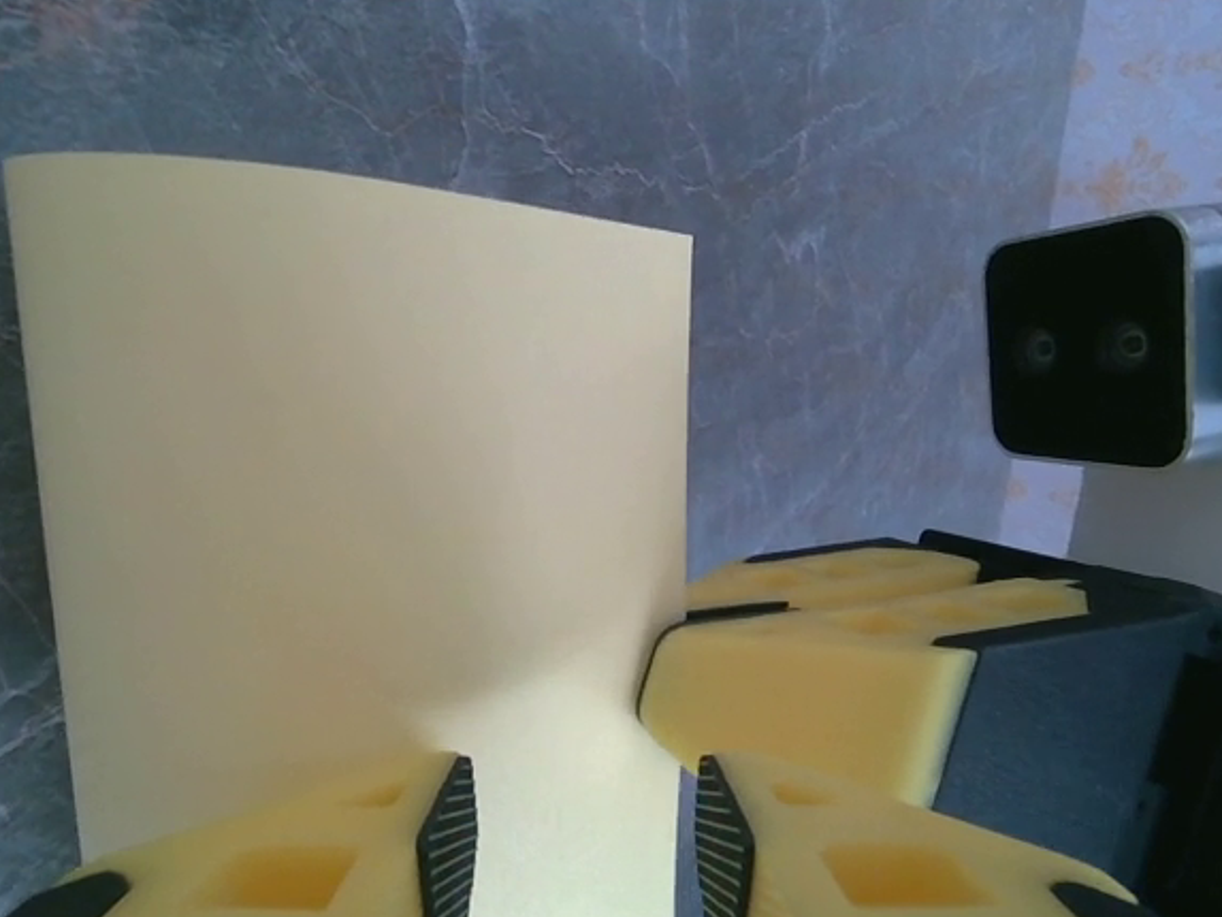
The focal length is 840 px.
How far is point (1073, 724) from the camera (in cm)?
10.3
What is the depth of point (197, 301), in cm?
7.7
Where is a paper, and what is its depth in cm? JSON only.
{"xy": [359, 423], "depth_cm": 8.5}
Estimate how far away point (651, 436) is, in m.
0.110
